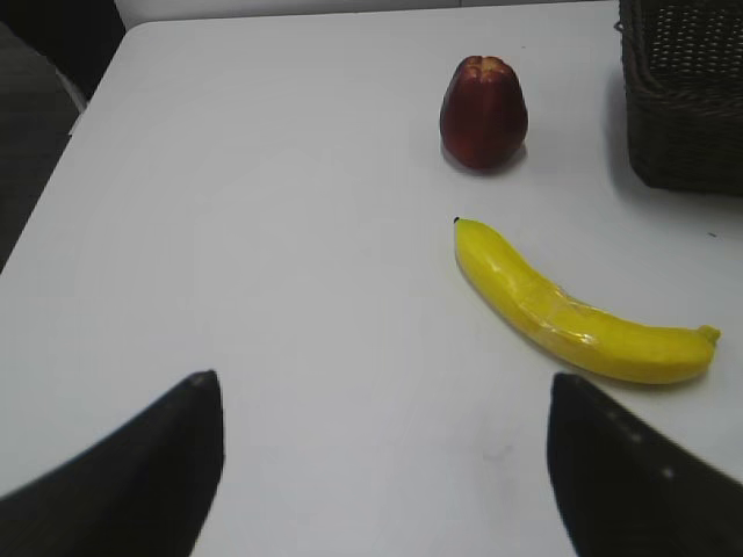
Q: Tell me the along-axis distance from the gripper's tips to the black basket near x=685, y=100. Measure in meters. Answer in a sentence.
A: Looking down the gripper's axis, the fingertips are behind the black basket near x=685, y=100 by 0.31 meters.
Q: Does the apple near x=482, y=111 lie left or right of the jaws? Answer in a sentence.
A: In the photo, the apple near x=482, y=111 is found to the right of the gripper.
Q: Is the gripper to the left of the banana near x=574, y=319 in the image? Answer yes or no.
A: Yes.
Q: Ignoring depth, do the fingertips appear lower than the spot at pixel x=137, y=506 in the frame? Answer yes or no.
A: No.
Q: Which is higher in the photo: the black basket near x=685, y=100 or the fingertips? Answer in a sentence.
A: The black basket near x=685, y=100 is higher in the photo.
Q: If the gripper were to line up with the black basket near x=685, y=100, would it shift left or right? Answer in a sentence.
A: Measured against the claw, the black basket near x=685, y=100 lies right.
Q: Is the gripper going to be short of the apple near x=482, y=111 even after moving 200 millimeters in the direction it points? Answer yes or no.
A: Yes.
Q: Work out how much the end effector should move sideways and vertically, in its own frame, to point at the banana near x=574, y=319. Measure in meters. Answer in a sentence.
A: In gripper coordinates, pointing the fingers straight at the banana near x=574, y=319 calls for a shift of 0.12 meters to the right and 0.09 meters down.
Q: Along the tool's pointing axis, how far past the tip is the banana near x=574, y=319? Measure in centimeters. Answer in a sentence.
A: The along-axis distance from the fingertips to the banana near x=574, y=319 works out to 23 centimeters.
